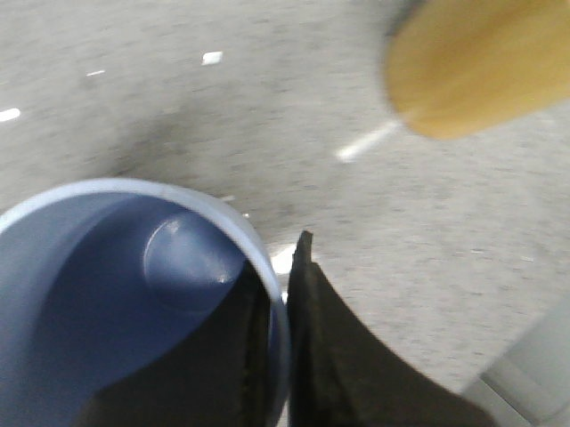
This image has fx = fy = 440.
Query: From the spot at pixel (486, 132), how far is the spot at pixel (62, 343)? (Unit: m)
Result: 0.249
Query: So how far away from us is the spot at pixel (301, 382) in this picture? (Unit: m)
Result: 0.082
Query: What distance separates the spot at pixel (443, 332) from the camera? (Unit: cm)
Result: 25.5
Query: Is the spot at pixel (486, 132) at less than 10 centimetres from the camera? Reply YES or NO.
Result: NO
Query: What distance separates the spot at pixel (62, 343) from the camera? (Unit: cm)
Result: 12.6
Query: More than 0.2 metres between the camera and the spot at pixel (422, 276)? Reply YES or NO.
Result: YES
